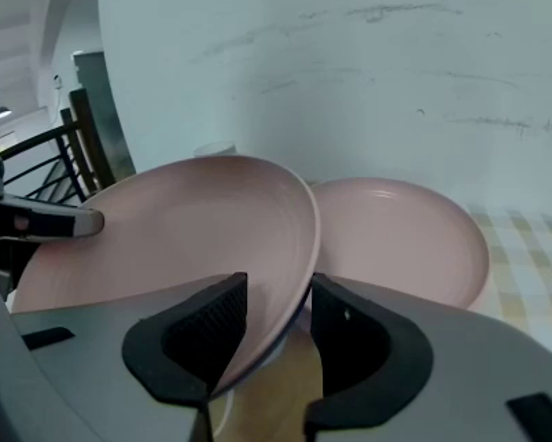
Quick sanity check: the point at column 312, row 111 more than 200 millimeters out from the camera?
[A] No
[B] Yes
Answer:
[B] Yes
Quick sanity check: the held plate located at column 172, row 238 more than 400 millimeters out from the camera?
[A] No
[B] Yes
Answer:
[A] No
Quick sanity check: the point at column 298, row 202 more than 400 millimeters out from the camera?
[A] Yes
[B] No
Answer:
[B] No
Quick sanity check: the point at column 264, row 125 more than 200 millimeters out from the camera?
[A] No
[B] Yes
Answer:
[B] Yes
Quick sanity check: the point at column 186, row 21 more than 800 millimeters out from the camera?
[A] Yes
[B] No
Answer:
[B] No
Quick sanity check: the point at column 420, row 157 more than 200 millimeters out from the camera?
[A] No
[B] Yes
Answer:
[B] Yes
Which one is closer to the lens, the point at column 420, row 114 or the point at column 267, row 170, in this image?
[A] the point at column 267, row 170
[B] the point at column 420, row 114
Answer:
[A] the point at column 267, row 170
